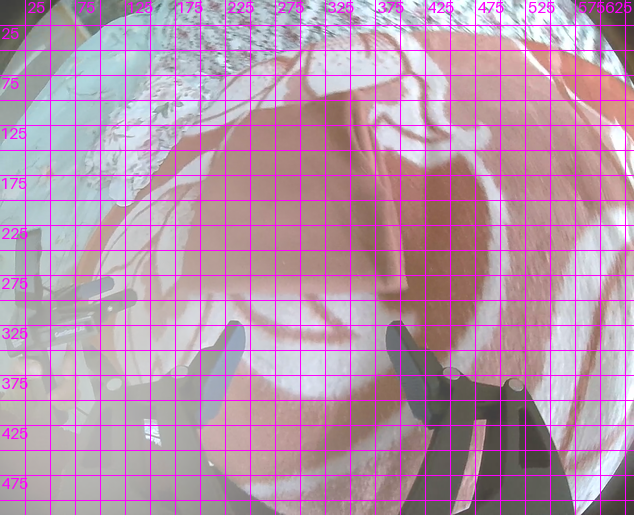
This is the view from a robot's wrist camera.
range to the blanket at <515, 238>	16 cm
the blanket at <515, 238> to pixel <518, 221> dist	2 cm
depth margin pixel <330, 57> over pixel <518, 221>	21 cm
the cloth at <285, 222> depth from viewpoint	22 cm
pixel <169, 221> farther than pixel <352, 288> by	18 cm
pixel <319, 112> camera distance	29 cm
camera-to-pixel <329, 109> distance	28 cm
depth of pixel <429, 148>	26 cm
